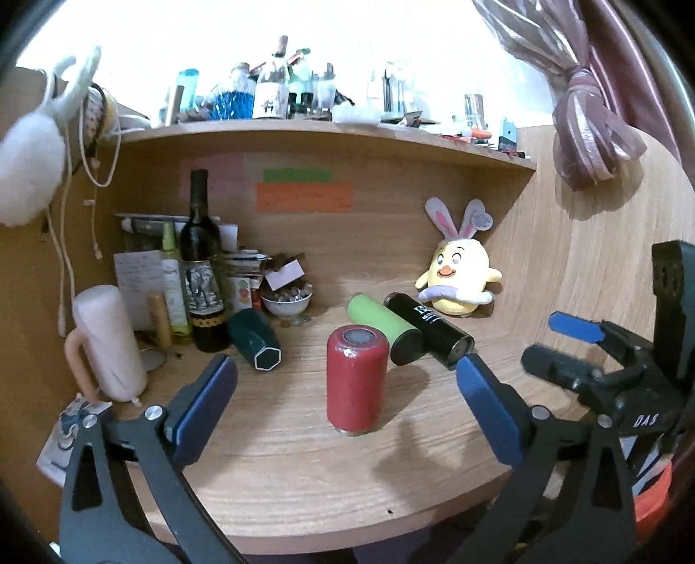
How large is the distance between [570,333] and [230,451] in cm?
36.3

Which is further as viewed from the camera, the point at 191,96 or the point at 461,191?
the point at 461,191

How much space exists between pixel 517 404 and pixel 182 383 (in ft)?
1.333

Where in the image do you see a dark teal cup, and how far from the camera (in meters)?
[254, 345], 0.362 meters

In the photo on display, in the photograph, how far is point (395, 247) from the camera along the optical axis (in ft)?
2.097

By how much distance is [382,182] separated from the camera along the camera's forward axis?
0.576m

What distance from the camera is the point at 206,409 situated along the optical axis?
0.249 feet

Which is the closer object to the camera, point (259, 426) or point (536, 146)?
point (259, 426)

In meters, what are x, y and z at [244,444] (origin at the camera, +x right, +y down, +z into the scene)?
(-0.115, 0.185, 0.245)

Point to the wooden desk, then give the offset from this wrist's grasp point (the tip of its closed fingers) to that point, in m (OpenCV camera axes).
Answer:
(304, 473), offset (-0.043, 0.163, 0.090)

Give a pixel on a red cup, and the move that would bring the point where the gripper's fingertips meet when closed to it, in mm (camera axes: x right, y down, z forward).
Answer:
(356, 382), offset (9, 59, 106)

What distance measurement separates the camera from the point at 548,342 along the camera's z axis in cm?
40.6

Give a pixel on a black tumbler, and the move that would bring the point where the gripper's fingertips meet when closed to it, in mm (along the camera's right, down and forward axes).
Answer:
(428, 330), offset (136, 47, 297)

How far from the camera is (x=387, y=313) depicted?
45.5 centimetres

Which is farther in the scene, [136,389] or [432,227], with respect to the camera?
[432,227]

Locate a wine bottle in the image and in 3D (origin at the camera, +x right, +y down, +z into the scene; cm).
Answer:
(202, 269), at (-21.4, -1.7, 35.6)

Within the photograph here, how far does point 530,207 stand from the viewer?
441mm

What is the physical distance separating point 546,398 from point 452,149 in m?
0.426

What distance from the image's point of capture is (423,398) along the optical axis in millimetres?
340

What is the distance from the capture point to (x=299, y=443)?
26.0cm

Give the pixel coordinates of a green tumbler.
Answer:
(385,326)

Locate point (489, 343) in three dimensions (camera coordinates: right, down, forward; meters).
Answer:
(0.286, 0.126, 0.474)

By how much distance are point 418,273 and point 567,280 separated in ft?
1.250
